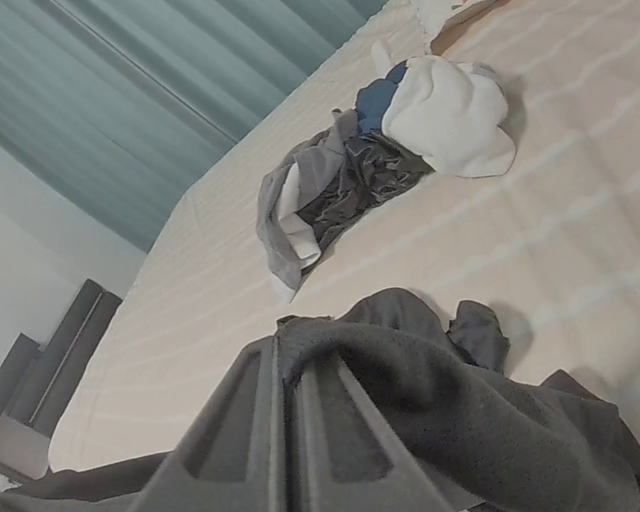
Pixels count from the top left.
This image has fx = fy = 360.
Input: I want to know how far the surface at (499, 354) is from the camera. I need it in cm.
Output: 27.4 cm or so.
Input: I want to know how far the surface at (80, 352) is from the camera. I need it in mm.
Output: Around 2446 mm.
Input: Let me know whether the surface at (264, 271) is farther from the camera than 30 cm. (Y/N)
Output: Y
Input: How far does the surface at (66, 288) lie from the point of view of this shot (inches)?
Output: 106.7 in.
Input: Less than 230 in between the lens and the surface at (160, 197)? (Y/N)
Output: Y
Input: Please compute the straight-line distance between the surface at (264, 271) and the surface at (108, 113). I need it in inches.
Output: About 75.9 in apart.
